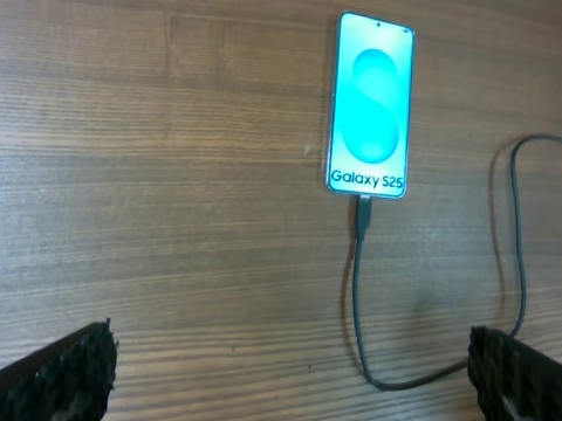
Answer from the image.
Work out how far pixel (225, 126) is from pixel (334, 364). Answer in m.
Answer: ~0.205 meters
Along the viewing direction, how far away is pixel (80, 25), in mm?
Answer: ~259 millimeters
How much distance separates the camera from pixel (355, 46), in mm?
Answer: ~305 millimeters
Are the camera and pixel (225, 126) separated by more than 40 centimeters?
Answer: No
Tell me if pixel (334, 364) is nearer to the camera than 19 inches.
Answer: Yes
